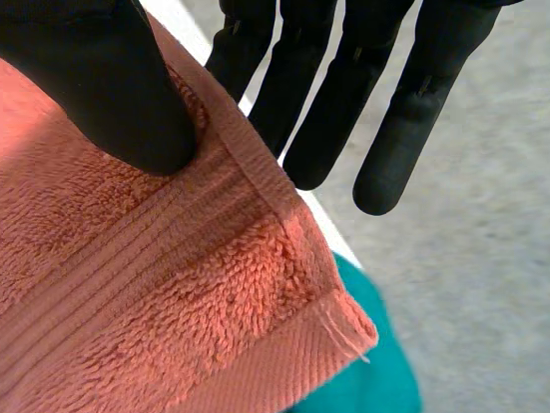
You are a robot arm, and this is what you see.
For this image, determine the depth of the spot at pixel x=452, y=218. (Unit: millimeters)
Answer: Approx. 632 mm
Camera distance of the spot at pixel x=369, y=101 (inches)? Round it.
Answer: Approx. 24 in
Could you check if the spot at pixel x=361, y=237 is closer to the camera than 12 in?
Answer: No
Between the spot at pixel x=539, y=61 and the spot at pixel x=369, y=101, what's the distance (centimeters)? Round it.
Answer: Approx. 22 cm
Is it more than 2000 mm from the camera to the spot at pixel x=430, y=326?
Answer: No
